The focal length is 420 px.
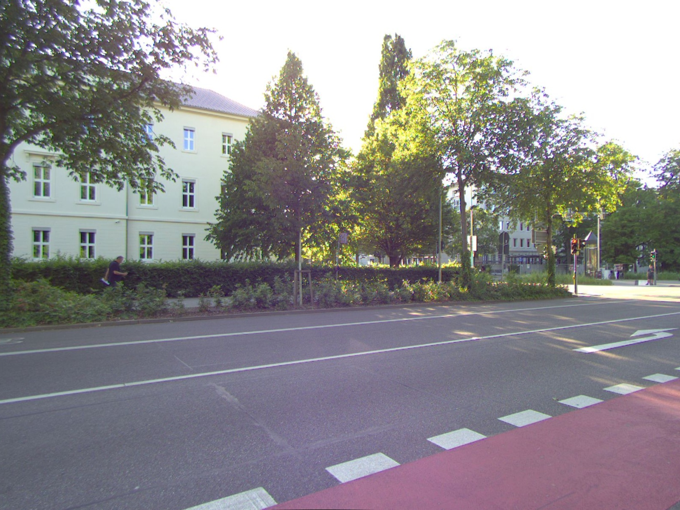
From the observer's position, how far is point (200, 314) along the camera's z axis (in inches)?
469

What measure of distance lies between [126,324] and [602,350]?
10.3 meters

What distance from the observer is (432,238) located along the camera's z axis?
97.1 ft

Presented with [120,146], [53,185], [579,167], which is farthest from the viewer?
[53,185]

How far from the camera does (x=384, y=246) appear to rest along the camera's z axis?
29778mm

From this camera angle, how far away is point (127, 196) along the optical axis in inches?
1180

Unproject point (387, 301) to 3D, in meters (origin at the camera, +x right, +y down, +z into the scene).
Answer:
(1.78, 1.69, 15.87)

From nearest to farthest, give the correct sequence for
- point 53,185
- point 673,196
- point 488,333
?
point 488,333, point 53,185, point 673,196

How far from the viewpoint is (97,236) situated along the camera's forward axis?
28.6m

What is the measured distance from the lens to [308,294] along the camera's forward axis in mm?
14755

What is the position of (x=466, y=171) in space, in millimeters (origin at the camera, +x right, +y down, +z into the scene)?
(5179, -3309, 17423)

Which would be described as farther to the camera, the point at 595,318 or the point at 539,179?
the point at 539,179

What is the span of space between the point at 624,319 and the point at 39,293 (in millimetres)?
15118

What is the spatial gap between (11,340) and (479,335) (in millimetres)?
9122

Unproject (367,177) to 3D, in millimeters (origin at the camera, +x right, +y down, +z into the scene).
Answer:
(1588, -4442, 24878)

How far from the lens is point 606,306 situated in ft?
47.6

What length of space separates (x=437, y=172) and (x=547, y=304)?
7086mm

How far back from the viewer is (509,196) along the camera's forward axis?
22.6 metres

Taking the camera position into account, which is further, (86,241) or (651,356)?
(86,241)

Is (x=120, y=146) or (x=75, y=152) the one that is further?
(x=120, y=146)

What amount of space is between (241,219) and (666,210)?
56.6m

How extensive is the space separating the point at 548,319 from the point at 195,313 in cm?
951

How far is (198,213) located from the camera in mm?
32586
